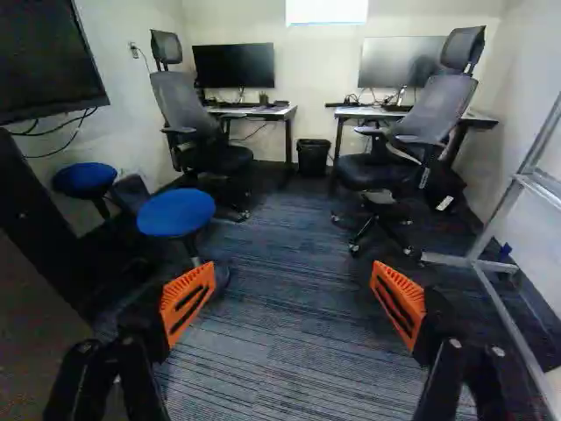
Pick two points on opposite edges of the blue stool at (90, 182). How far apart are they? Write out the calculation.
True span ≈ 25.0 cm
Endpoints: (81, 198), (102, 163)
Span in the image = √((102 − 81)² + (198 − 163)²) = 41 px
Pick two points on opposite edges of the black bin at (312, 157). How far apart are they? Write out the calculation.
True span ≈ 30.9 cm
Endpoints: (298, 157), (326, 157)
Span in the image = 326 − 298 = 28 px
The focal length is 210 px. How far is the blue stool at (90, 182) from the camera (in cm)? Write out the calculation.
Depth = focal length × true span ÷ span in the image = 210 × 25.0 ÷ 41 = 128.0 cm
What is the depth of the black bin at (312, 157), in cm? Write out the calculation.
Depth = focal length × true span ÷ span in the image = 210 × 30.9 ÷ 28 = 231.8 cm
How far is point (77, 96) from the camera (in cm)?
100.6
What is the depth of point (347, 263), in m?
1.37
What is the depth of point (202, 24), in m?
2.02
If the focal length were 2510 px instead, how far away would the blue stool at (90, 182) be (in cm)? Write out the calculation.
Depth = focal length × true span ÷ span in the image = 2510 × 25.0 ÷ 41 = 1530.5 cm
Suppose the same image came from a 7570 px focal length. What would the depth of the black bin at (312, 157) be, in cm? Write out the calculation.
Depth = focal length × true span ÷ span in the image = 7570 × 30.9 ÷ 28 = 8354.0 cm
